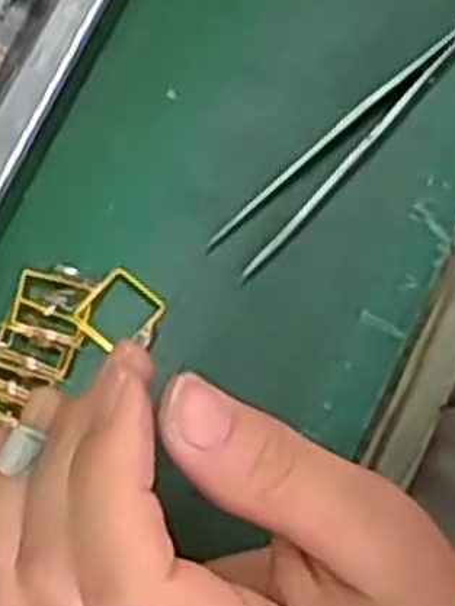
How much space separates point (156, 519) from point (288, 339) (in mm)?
101

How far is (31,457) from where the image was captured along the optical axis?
8.50 inches

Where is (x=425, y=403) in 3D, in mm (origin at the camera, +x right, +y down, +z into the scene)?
(58, 29, 326)

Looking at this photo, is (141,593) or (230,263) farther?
(230,263)

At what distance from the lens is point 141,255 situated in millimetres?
291

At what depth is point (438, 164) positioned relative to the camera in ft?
0.97

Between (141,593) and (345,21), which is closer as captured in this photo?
(141,593)

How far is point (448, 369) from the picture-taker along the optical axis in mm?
327

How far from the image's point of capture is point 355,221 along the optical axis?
0.29 meters

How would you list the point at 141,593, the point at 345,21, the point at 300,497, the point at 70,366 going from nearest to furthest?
the point at 141,593 < the point at 300,497 < the point at 70,366 < the point at 345,21

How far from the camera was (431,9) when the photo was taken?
0.31 metres

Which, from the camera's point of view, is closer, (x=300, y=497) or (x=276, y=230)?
(x=300, y=497)

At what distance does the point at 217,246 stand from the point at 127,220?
0.03 meters

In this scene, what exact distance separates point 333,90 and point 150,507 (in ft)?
0.49

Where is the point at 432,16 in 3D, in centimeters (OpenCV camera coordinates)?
(5.6, -7.8, 30.5)

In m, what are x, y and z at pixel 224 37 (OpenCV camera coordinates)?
(-0.001, -0.075, 0.306)

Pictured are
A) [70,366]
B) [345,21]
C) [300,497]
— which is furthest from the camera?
[345,21]

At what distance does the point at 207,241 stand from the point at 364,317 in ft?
0.15

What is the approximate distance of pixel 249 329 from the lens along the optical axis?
0.939 ft

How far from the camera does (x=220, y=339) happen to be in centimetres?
28.6

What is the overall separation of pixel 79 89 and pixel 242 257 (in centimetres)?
6.7

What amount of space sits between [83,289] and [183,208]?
1.39 inches

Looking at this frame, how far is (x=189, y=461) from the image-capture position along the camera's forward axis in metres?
0.20
